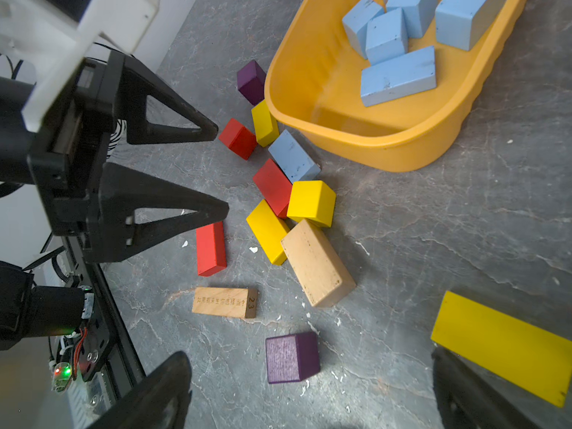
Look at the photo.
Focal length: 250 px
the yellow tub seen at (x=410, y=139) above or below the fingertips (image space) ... Above.
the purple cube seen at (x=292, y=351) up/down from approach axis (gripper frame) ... Down 6.9 centimetres.
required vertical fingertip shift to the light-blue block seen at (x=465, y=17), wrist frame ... Up 12.9 centimetres.
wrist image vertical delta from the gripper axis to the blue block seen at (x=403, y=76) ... Up 9.5 centimetres.
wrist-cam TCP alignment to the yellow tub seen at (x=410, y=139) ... Right 5.5 centimetres; up 6.3 centimetres.
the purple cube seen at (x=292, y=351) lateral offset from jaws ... Left 1.4 centimetres.
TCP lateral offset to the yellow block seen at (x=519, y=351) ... Right 11.0 centimetres.
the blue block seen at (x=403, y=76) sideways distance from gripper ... Right 7.5 centimetres.
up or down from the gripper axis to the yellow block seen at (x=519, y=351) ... Down.
